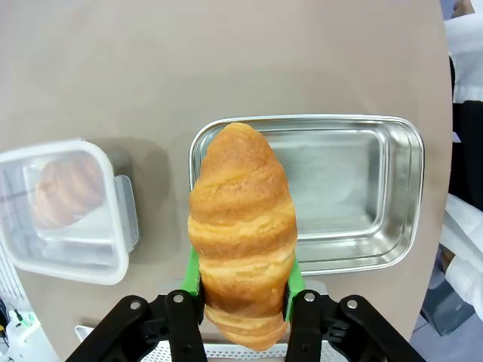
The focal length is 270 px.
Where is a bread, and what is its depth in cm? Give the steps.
Pixel: (241, 219)
Edge pixels: (189, 236), (296, 236)
Apparent size = 296 − 189 = 107 px
Actual size ≈ 4.7 cm
Distance from the camera = focal length × actual size / apparent size = 270 × 4.7 / 107 = 11.9 cm
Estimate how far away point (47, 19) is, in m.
0.225
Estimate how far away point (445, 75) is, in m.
0.214
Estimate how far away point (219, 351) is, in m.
0.310
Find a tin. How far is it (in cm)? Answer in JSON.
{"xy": [355, 196], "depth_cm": 25.0}
